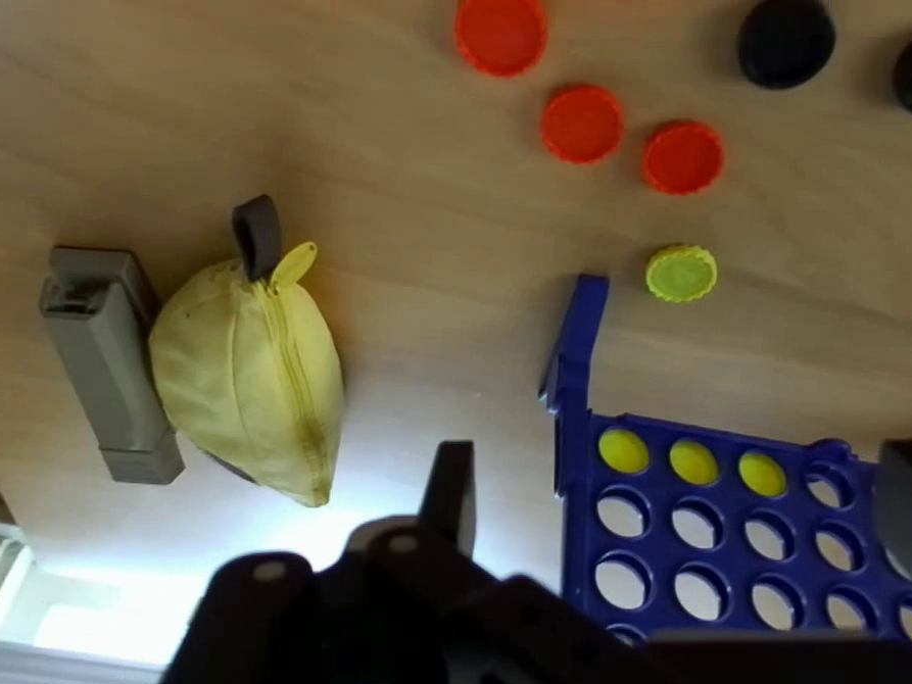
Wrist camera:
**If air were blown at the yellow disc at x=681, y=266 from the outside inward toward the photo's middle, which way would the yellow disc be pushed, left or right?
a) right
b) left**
b) left

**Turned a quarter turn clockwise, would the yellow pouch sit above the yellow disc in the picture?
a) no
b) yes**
b) yes

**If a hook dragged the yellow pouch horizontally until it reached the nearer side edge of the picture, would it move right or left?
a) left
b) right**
a) left

